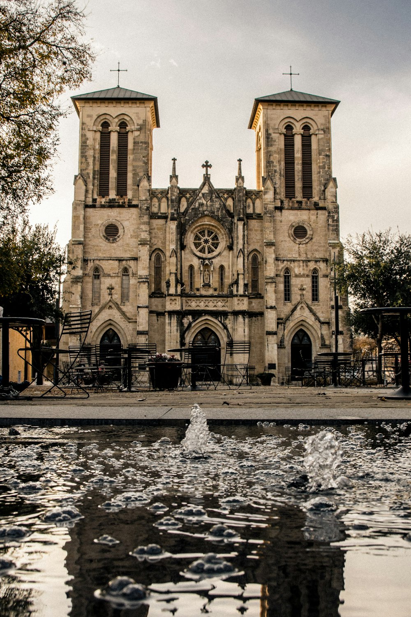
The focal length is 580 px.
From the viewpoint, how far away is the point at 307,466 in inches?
131

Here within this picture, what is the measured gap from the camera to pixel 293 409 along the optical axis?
706 centimetres

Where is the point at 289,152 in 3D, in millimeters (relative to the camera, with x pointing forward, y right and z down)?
(39812, 5767, -10649)

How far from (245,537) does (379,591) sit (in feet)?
1.78

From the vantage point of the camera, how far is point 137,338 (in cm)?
3616

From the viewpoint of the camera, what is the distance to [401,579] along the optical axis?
1542 mm

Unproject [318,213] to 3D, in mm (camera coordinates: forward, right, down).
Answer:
(38625, 7500, -6302)

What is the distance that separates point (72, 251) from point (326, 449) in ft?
115

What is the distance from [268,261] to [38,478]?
34.6 metres

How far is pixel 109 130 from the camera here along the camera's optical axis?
1558 inches

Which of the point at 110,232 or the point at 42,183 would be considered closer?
the point at 42,183

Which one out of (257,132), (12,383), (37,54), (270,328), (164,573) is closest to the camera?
(164,573)

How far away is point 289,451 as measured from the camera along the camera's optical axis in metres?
4.07

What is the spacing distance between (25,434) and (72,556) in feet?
12.0

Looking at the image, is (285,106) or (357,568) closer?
(357,568)

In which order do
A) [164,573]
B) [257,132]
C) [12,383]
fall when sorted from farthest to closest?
1. [257,132]
2. [12,383]
3. [164,573]

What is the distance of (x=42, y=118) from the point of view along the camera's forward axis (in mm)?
17266

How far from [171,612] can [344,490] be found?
160 centimetres

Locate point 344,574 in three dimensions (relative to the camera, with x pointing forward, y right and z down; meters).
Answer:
(1.59, 0.38, 0.72)

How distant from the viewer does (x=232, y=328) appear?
36625 mm

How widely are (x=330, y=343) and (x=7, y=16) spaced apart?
2670 cm

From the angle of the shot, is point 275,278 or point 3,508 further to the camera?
point 275,278

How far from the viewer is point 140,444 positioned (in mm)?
4422
